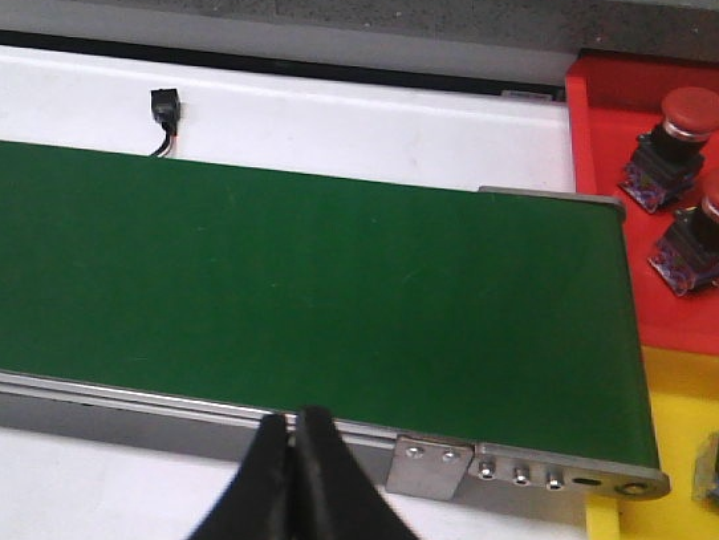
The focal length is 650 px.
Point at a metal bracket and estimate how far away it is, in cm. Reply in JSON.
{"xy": [430, 467], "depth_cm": 29.8}
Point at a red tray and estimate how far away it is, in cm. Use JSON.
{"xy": [616, 92], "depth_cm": 47.9}
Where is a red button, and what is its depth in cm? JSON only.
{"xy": [691, 106], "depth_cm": 38.3}
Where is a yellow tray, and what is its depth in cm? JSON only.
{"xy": [638, 538], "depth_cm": 31.8}
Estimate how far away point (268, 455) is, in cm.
9.4
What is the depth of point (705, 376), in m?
0.351
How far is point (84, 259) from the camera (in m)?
0.340
